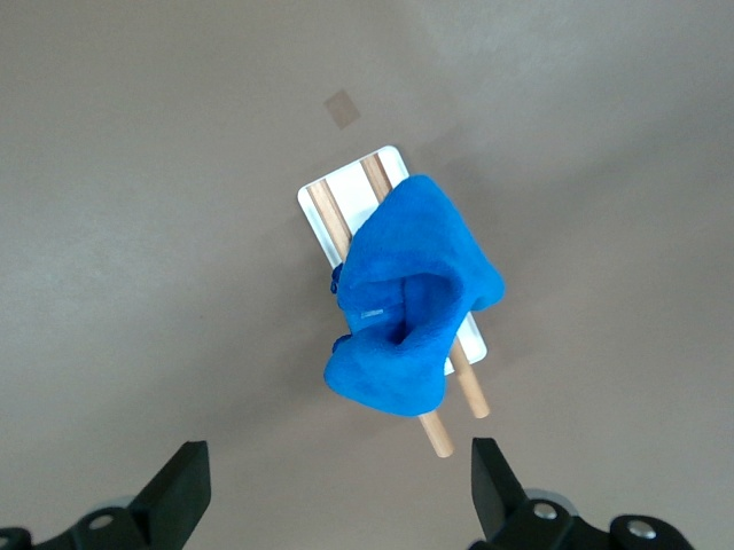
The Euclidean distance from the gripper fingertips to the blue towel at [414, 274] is 0.134 m.
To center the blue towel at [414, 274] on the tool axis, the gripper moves 0.037 m right and 0.056 m up.
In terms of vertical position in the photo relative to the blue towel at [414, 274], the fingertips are further down.
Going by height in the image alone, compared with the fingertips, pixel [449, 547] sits lower.
